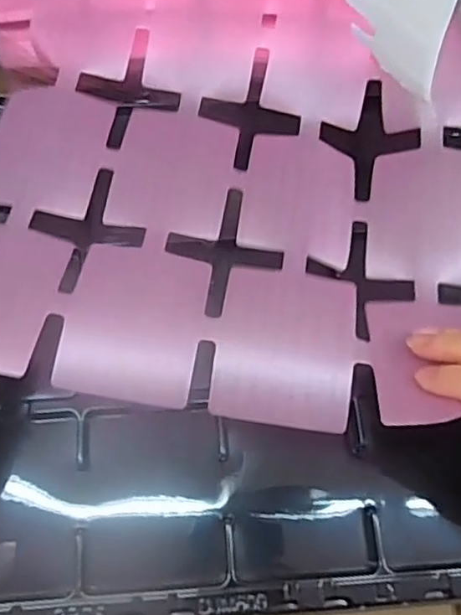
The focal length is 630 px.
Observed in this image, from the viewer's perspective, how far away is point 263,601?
1.144 ft

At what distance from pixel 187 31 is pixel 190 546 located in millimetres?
323

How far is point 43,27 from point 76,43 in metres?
0.03

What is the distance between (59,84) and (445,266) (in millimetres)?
271

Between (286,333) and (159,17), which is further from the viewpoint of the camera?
(159,17)

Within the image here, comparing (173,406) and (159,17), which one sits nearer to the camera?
(173,406)

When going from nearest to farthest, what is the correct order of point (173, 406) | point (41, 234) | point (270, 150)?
point (173, 406), point (41, 234), point (270, 150)

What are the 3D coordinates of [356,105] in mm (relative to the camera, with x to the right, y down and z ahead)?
(86, -138, 423)

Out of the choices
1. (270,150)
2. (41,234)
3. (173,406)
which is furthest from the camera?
(270,150)

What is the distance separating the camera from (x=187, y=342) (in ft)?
1.11

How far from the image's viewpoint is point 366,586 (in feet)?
1.15

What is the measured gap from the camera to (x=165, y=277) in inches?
14.04

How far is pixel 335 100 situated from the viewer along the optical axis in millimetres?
418

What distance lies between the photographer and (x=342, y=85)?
16.54 inches

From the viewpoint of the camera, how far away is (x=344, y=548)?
370 mm

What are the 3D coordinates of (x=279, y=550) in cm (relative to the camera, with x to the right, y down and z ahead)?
(2.8, 13.7, 37.1)

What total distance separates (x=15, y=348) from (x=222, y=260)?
0.404ft

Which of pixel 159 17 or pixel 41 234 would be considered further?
pixel 159 17

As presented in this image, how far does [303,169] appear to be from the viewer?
1.310 ft

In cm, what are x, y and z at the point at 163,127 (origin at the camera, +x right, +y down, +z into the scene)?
(-4.4, -11.7, 40.4)

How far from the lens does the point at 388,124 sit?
421mm

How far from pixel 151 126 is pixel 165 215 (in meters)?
0.07

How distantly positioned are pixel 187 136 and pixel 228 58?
2.41 inches
